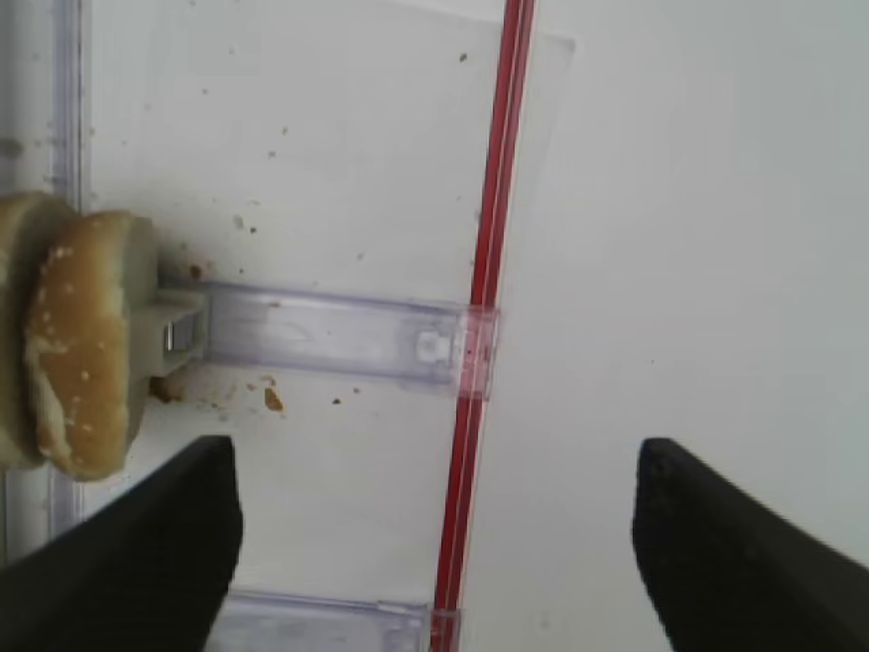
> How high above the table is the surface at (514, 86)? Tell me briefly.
Its height is 0 mm.
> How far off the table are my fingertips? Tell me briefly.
The drop is 149 mm.
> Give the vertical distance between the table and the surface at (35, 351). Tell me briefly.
It's 80 mm up.
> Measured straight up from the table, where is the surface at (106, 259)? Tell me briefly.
Its height is 74 mm.
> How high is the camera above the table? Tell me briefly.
The camera is at 261 mm.
